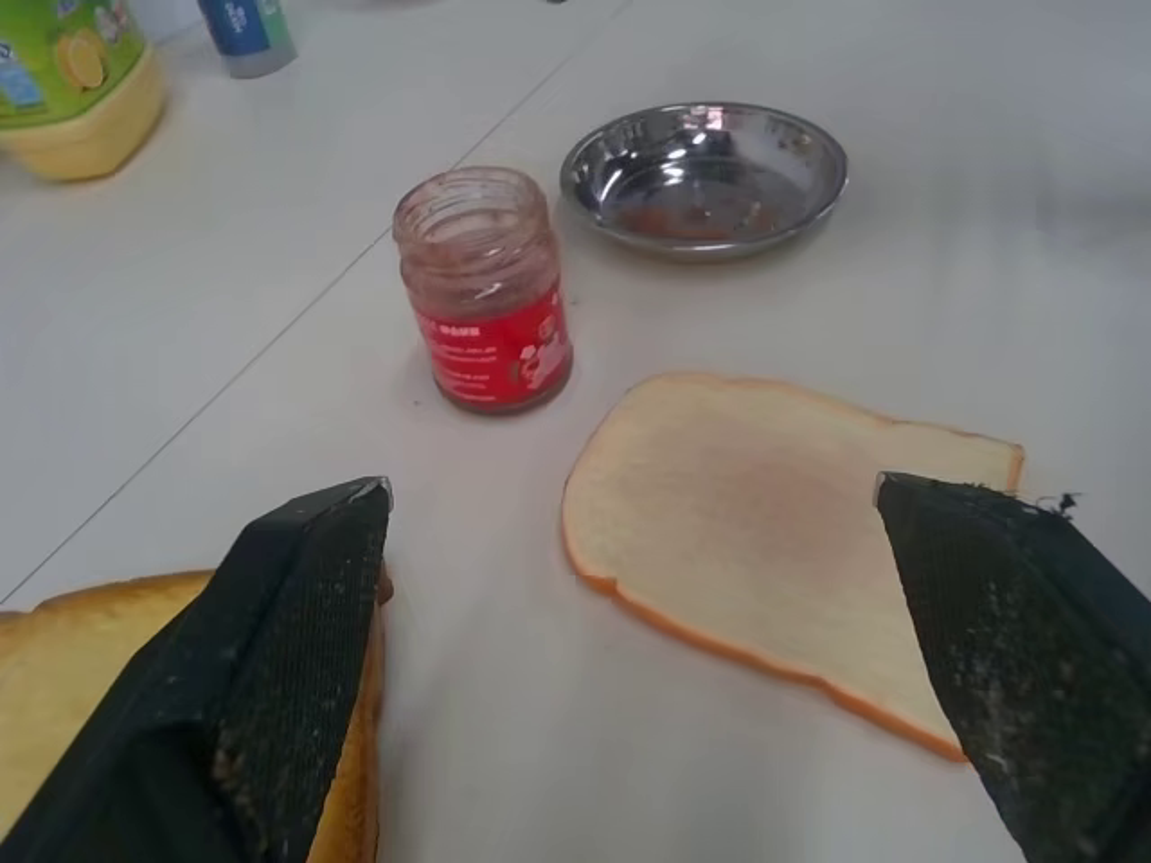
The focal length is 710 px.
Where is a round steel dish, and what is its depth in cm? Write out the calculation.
Location: (696, 180)
Edge pixels: (562, 181), (846, 181)
Apparent size = 846 - 562 = 284 px
Physical size: about 13.7 cm
Depth = focal length * physical size / apparent size = 710 * 13.7 / 284 = 34.2 cm
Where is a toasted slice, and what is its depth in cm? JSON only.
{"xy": [716, 495], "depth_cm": 23.1}
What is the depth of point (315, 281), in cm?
35.7
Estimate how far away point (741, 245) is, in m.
0.319
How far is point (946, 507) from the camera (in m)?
0.083
